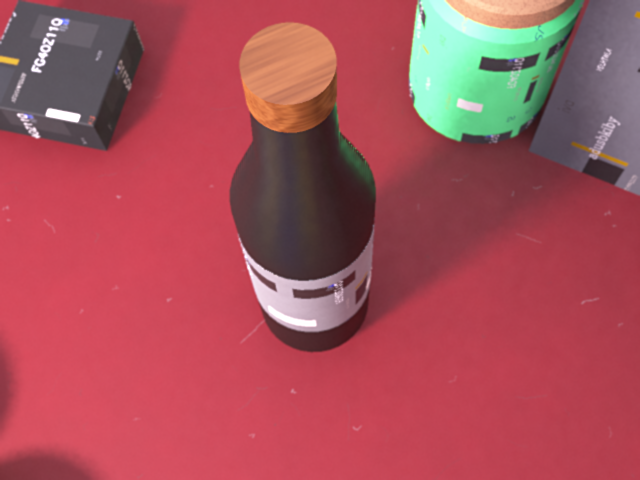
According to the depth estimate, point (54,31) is 51.6 centimetres from the camera.
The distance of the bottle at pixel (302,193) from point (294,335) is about 14.7 centimetres.
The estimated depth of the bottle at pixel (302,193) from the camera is 31.2 centimetres.
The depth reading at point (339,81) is 53.3 centimetres.
